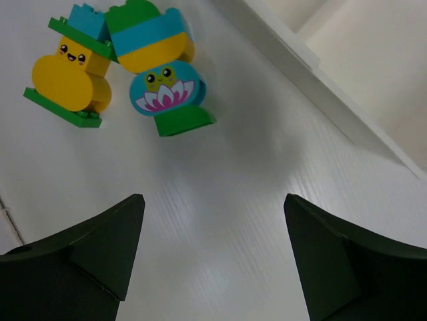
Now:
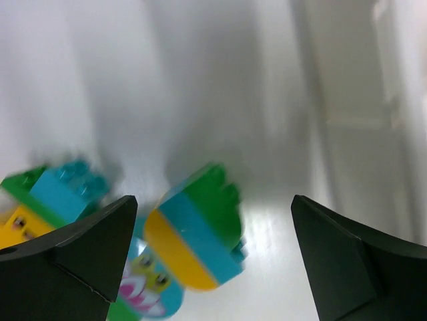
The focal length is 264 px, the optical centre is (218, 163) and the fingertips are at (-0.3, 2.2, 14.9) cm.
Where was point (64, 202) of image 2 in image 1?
[89, 24]
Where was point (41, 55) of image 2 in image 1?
out of view
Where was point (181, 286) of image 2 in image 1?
[179, 59]
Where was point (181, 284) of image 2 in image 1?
[177, 58]
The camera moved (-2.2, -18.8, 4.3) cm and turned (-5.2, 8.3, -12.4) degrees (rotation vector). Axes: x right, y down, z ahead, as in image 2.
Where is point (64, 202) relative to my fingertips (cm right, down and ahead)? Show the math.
In image 1: (89, 24)
Lens distortion: small
With the camera's turn undone = (89, 24) rotated by (5.2, -8.3, 12.4) degrees = (70, -55)
Disparity in y = -55 - 202 = -257 px
Pixels from centre = -55 - 163 = -218 px
Depth = (focal length * move down - pixels from centre * move ahead) / disparity = (264 * (-18.8) - (-218) * 4.3) / (-257) = (-4963.2 - (-937.4)) / (-257) = -4025.8 / (-257) = 15.7 cm
Right of the camera = (x - centre x) * depth / focal length = (64 - 218) * 15.7 / 264 = -9.2 cm
Down from the camera = (y - centre y) * depth / focal length = (202 - 163) * 15.7 / 264 = 2.3 cm
From the fingertips = (right, down, depth) - fingertips = (-9.2, 2.3, 15.7) - (-0.3, 2.2, 14.9) = (-8.9, 0.1, 0.8) cm
Would closing now pinch that exact spot? no
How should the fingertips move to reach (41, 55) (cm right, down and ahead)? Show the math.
In image 1: out of view, so can't triangulate
Depth by eye ~ 16.6 cm
Right of the camera ~ -11.3 cm
Down from the camera ~ -6.9 cm
From the fingertips = (right, down, depth) - fingertips = (-11.3, -6.9, 16.6) - (-0.3, 2.2, 14.9) = (-11.0, -9.1, 1.7) cm
Would closing now pinch that exact spot? no
